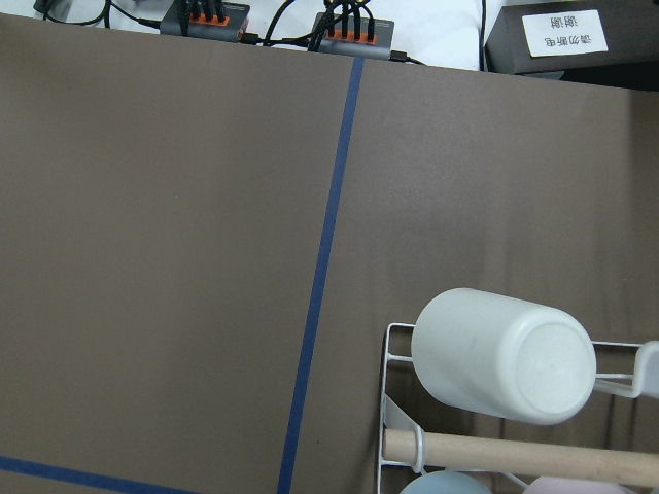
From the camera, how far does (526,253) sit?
40.4 centimetres

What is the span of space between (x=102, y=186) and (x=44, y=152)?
6.7 cm

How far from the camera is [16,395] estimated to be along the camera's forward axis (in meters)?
0.39

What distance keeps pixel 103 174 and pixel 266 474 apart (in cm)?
29.5

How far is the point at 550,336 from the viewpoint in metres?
0.23

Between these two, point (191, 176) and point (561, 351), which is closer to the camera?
point (561, 351)

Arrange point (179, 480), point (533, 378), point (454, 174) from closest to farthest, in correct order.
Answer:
1. point (533, 378)
2. point (179, 480)
3. point (454, 174)

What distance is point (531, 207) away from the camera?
413 millimetres

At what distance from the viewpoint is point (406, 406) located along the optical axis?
378 mm

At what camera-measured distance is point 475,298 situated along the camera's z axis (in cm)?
27.0

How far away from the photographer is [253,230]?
16.37 inches

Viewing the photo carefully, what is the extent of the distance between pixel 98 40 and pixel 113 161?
130mm

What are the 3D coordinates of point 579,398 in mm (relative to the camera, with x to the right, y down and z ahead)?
(121, 75, 232)

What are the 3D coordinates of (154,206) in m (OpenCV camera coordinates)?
(-0.156, -0.035, 0.424)

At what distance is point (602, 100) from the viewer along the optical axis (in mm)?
434

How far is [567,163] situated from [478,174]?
0.08 meters

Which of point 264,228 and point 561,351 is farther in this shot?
point 264,228
